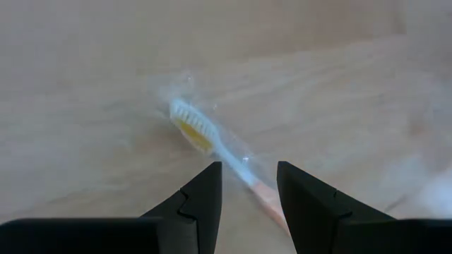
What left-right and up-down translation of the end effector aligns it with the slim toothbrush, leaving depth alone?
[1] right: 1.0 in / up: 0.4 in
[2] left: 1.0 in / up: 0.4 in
[2] left: 1.0 in / up: 0.4 in
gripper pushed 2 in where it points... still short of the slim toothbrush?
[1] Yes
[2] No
[2] No
